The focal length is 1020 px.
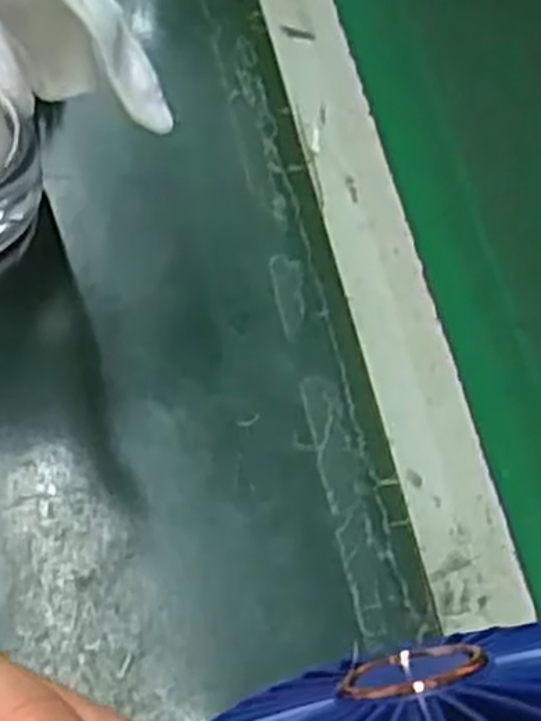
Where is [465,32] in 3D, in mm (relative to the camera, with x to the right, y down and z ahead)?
(90, -150, 481)

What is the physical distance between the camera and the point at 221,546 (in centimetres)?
30.4

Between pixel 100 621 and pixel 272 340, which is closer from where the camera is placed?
pixel 100 621

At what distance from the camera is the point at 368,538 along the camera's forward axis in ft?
1.001

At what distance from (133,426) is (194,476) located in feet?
0.083

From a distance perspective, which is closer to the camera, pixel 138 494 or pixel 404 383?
pixel 138 494

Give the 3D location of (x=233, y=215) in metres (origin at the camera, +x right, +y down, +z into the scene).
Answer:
(-0.013, -0.049, 0.354)

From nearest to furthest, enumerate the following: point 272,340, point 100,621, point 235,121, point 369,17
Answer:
point 100,621 < point 272,340 < point 235,121 < point 369,17

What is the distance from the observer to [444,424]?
0.334 meters

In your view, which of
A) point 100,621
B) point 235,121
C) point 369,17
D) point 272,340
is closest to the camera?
point 100,621

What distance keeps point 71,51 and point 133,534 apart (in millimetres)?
136

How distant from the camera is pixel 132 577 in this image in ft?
0.972

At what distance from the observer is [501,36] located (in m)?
0.484

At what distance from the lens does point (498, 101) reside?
506 millimetres

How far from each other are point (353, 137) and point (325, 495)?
0.145 metres

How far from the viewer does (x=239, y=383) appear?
0.324m

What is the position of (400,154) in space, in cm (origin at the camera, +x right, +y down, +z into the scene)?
(6.8, -10.7, 54.2)

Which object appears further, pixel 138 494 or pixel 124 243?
pixel 124 243

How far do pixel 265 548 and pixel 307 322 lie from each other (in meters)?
0.078

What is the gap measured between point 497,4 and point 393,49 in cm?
5.1

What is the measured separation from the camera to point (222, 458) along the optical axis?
0.316 m

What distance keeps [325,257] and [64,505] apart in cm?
12.5

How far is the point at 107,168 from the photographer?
36.7 centimetres
